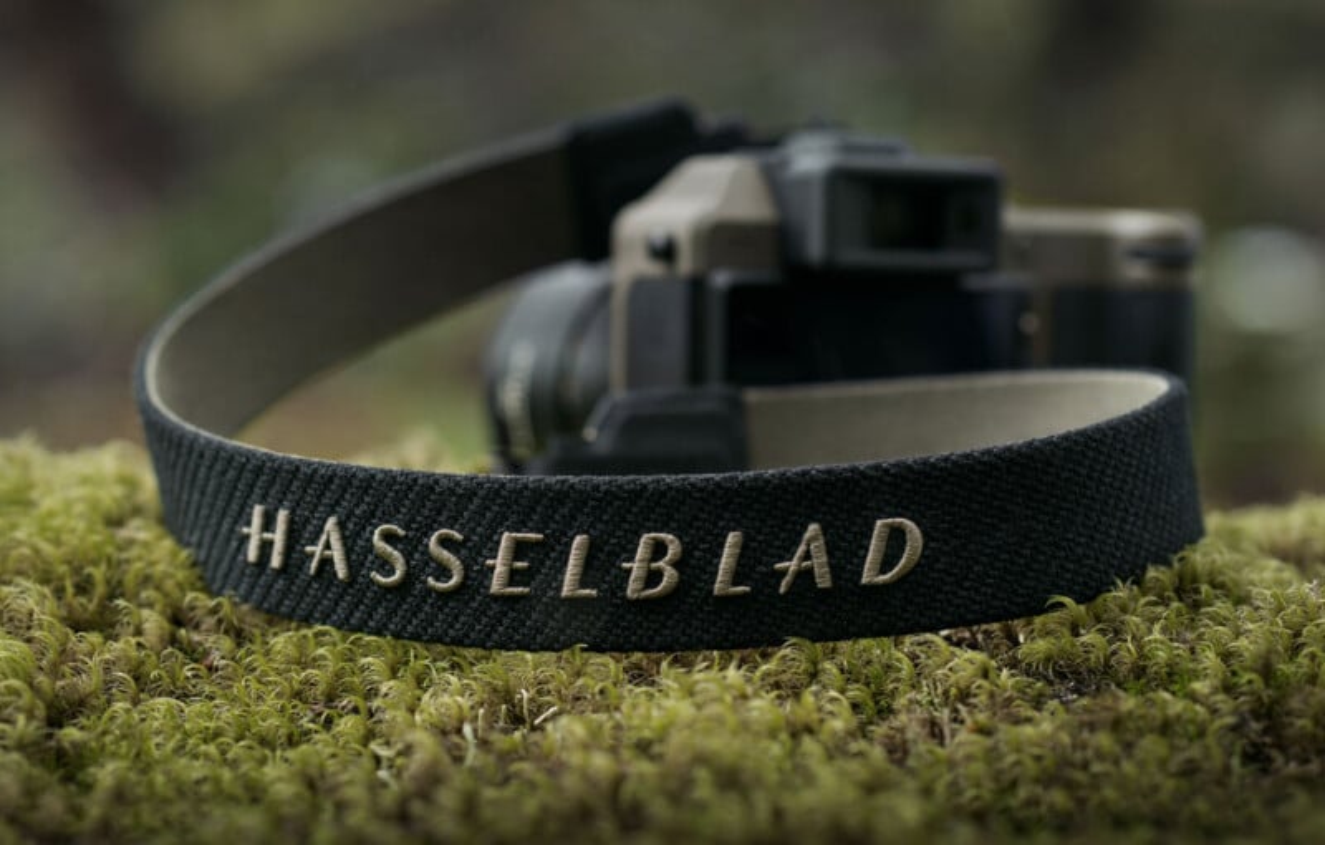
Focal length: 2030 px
Distance of the camera strap loop from the lens, in millimetres? Tell me briefly. Maybe 376 millimeters.
Distance of the point at <542, 366> from the lens, in millimetres? Tell me briefly. Maybe 577 millimeters.
Distance of the camera from the lens, in millimetres? Tell me briefly. Maybe 513 millimeters.
Distance of the point at <540, 532> from the lens, in millimetres? Tell me briefly. Maybe 377 millimeters.
Distance of the point at <686, 598> from the lens, in millimetres? Tell me briefly. Maybe 376 millimeters.
Distance of the point at <1087, 285> from the lens, in millimetres? Tell me briefly. Maybe 560 millimeters.
how far between the camera at <819, 299> and the camera strap loop at <633, 545>
In millimetres, please. Answer in a sentence. I'd say 153 millimeters.
